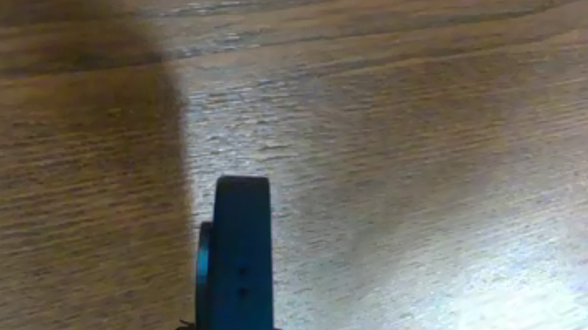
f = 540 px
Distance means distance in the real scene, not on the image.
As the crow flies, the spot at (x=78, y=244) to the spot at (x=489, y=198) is 10.8 cm.
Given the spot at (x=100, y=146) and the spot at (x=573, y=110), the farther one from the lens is the spot at (x=573, y=110).
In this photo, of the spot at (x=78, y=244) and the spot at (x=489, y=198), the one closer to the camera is the spot at (x=78, y=244).
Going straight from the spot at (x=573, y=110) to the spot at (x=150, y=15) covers 11.9 cm.
